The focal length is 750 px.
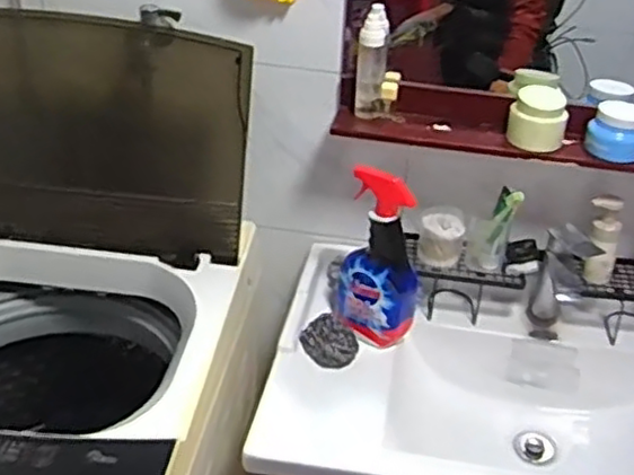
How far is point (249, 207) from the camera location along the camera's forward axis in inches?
51.64

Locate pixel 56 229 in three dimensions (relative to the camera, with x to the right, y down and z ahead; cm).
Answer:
(-41.4, -1.4, 123.9)

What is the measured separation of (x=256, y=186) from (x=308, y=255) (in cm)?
15.0

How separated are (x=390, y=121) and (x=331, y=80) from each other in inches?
4.96

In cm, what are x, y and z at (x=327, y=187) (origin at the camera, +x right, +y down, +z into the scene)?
(2.0, -8.7, 131.4)

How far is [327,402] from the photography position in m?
1.095

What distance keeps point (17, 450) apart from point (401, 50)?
1653 millimetres

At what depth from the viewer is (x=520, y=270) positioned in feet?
3.940

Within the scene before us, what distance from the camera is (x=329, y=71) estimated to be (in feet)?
3.910

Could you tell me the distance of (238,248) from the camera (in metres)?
1.194

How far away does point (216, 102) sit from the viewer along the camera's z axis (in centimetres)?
111.4

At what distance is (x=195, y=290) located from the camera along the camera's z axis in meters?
1.135

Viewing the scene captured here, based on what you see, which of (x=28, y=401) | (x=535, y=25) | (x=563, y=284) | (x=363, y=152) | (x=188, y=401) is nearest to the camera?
(x=188, y=401)

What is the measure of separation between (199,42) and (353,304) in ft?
1.501

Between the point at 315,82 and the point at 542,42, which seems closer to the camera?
the point at 315,82

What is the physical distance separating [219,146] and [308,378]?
1.219 feet

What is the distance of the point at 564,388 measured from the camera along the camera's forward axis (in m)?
1.240

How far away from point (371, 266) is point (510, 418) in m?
0.367

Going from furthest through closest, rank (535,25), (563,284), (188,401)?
(535,25), (563,284), (188,401)

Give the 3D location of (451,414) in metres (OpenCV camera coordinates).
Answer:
(0.212, 0.276, 1.186)

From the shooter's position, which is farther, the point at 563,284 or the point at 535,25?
the point at 535,25

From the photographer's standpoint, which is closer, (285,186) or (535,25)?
(285,186)

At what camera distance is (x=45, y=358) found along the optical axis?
142.5 cm
